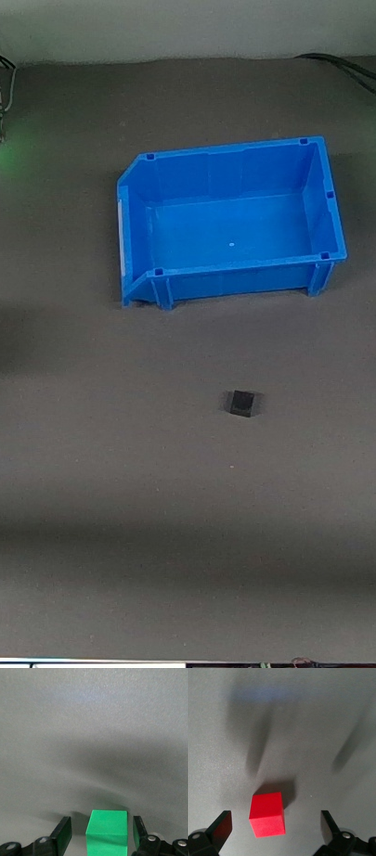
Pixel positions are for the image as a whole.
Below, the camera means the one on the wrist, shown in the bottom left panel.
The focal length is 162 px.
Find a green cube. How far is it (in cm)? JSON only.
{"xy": [107, 842], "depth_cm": 13.1}
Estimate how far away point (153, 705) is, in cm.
12.4
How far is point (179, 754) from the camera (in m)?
0.135
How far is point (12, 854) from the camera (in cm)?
9.8
